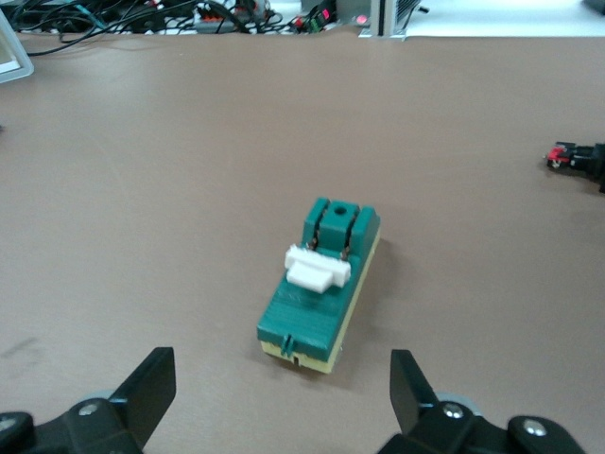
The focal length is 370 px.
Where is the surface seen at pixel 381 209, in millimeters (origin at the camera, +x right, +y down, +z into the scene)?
(65, -18, 315)

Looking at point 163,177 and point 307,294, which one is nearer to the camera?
point 307,294

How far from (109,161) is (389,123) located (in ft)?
1.063

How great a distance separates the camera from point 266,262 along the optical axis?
0.921 feet

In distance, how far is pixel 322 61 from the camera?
59.3cm

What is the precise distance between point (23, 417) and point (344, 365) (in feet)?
0.506

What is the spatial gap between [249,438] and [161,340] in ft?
0.290

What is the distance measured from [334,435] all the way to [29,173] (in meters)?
0.426

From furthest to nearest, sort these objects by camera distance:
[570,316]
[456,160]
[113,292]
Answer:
[456,160], [113,292], [570,316]

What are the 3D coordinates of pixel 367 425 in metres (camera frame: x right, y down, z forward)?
(0.032, 0.101, 0.190)

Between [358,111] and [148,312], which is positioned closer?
[148,312]

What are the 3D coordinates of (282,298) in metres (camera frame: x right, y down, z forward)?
(-0.014, 0.040, 0.218)

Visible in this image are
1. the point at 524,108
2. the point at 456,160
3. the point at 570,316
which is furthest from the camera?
the point at 524,108

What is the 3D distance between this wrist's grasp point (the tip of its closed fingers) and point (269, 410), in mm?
51

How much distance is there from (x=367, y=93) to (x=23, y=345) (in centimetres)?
45.0

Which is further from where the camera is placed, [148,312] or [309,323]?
[148,312]

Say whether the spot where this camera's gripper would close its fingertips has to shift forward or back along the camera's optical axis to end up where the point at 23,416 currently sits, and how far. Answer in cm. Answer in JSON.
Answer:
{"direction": "back", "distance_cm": 6.1}

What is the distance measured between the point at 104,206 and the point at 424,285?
299 millimetres

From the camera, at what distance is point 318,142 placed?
0.406m

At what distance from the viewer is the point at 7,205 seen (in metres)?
0.364

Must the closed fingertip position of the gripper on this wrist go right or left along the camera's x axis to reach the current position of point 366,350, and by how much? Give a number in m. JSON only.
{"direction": "right", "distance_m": 0.047}

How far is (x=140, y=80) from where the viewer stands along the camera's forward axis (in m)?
0.597

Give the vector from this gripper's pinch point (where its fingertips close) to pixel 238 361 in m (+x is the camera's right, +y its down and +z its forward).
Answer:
(-0.030, 0.017, 0.058)

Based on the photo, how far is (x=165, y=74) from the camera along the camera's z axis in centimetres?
61.0

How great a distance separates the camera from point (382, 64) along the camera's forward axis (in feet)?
1.843

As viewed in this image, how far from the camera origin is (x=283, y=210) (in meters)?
0.324

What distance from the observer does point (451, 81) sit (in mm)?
496
